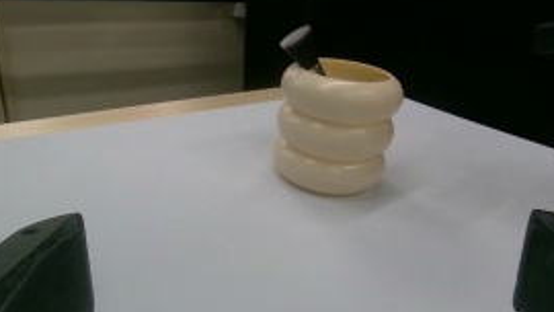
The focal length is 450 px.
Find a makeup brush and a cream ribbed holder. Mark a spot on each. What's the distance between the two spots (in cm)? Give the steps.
Makeup brush: pixel (296, 44), depth ≈ 34.9 cm
Cream ribbed holder: pixel (339, 109), depth ≈ 34.0 cm
Offset in the image plane ≈ 6.3 cm
Depth offset = 34.9 - 34.0 = 0.9 cm
Distance = sqrt(offset in the image plane^2 + depth offset^2) = sqrt(6.3^2 + 0.9^2) = 6.4 cm
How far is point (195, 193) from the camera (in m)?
0.361
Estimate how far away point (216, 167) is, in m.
0.408
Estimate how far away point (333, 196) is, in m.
0.382
